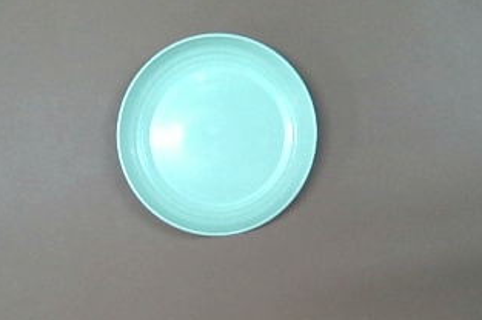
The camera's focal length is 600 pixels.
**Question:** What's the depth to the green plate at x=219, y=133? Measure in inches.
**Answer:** ~24.2 in

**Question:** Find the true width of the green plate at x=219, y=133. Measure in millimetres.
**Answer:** ~202 mm

